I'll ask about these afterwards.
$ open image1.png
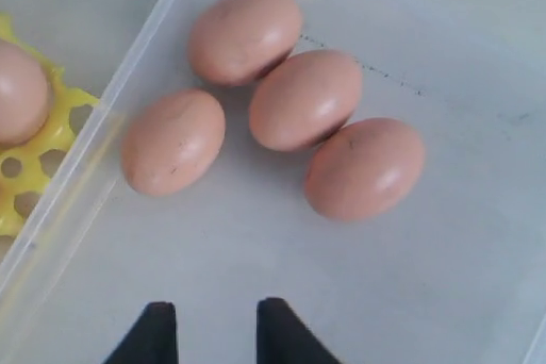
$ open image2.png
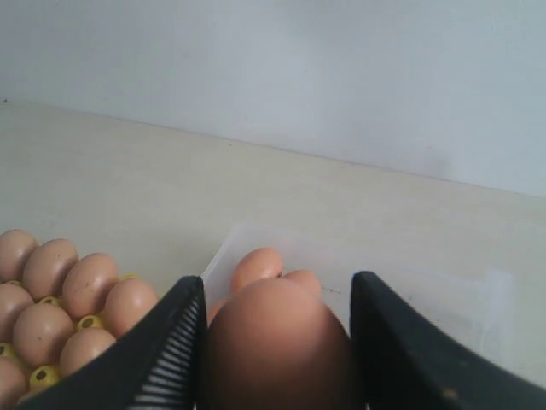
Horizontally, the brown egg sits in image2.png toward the left.
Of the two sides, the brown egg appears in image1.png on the left.
